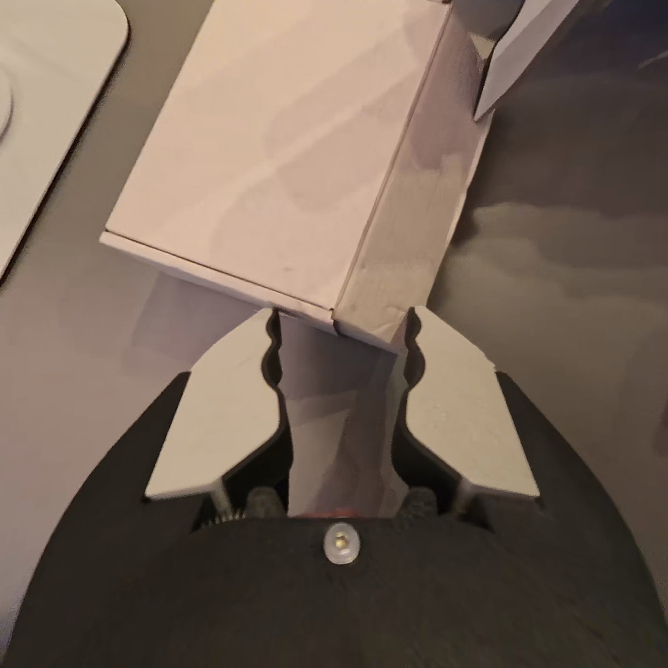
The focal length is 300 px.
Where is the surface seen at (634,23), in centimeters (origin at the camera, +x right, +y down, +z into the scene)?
(18.4, -19.0, 17.8)

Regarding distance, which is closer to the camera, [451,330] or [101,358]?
[451,330]

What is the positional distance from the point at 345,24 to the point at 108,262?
0.589 ft

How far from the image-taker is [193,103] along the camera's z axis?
13.7cm

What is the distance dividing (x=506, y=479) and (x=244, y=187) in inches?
5.34

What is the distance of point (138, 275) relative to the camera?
0.612 ft

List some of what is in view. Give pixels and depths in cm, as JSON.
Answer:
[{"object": "shut white mailer box", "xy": [280, 141], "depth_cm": 13.0}]

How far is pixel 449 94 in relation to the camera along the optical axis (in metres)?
0.138

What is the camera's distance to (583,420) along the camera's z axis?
0.154 m

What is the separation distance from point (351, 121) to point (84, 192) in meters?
0.178

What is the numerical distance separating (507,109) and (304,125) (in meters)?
0.136

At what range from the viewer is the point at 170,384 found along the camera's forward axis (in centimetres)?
8.7

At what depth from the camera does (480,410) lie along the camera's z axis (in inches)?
2.99

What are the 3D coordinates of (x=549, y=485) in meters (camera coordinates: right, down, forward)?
(0.044, 0.031, 0.059)

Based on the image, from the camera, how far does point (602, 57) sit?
0.177 m

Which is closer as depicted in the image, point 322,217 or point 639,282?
point 322,217

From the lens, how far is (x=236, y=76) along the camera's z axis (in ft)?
0.449

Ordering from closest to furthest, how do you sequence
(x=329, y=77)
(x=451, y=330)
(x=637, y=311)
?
1. (x=451, y=330)
2. (x=329, y=77)
3. (x=637, y=311)
